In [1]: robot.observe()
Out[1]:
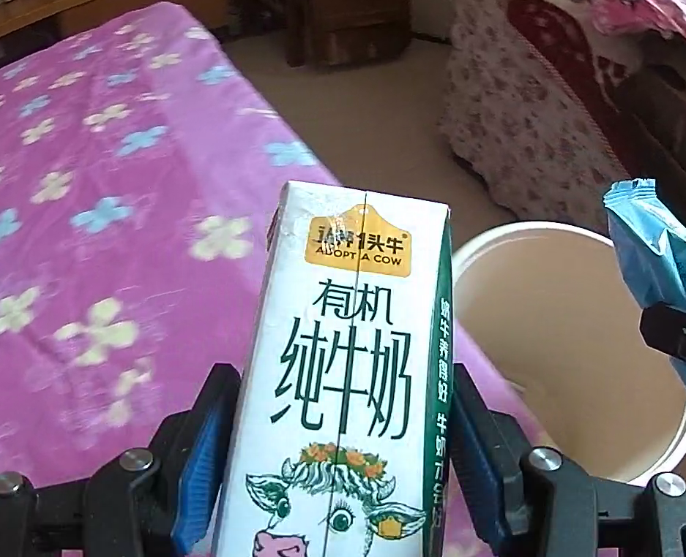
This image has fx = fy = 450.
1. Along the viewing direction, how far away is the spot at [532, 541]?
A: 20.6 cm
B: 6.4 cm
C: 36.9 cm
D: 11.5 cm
B
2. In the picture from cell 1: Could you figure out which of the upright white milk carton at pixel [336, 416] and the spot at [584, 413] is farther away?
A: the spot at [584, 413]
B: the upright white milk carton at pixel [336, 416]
A
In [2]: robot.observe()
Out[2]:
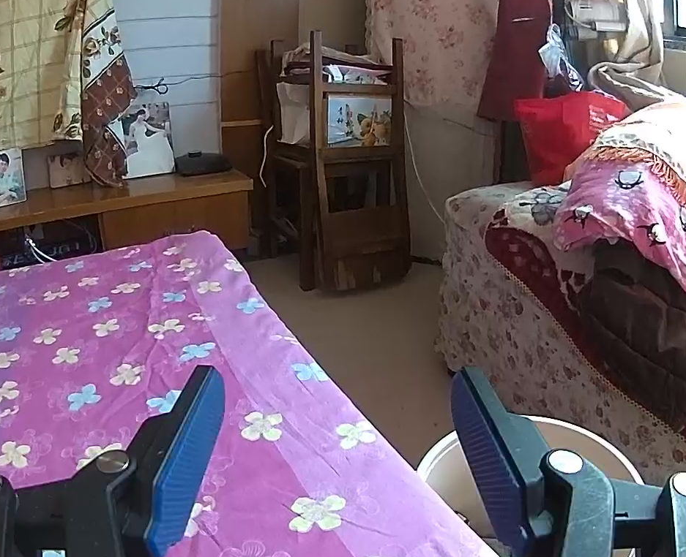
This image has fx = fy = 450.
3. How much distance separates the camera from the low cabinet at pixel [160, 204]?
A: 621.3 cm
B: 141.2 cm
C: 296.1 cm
B
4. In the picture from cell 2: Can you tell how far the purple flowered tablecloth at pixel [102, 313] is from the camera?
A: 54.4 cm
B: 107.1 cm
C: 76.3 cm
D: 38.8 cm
A
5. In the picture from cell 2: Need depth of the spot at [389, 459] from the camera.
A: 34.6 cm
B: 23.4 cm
A
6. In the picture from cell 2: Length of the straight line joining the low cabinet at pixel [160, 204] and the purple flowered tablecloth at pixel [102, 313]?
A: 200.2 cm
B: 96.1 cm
B
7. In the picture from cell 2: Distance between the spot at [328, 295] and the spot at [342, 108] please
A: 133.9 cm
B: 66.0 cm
B
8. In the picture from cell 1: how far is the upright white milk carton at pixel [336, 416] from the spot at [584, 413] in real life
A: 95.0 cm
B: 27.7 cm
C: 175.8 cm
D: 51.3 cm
D
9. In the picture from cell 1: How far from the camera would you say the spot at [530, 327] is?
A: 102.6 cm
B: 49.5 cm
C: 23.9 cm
B
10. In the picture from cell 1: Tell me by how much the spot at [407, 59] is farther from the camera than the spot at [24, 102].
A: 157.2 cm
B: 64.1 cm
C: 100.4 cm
C
